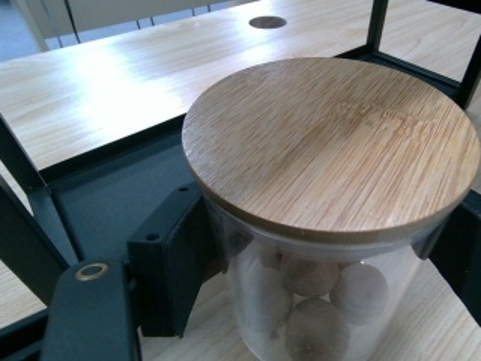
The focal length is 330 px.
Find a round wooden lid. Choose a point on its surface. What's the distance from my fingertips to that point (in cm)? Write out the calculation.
Where the fingertips would meet: at (317, 202), depth ~ 11.4 cm
Round wooden lid: at (332, 149), depth ~ 6.7 cm
Forward = object depth - fingertip depth = 6.7 - 11.4 = -4.7 cm
Right of the fingertips ~ -0.1 cm
Down from the fingertips ~ -1.4 cm
Distance = sqrt(forward**2 + right**2 + down**2) = sqrt((-4.7)**2 + (-0.1)**2 + (-1.4)**2) = 4.9 cm
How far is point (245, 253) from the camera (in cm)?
6.6
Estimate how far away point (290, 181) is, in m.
0.060
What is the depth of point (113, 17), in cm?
143.0
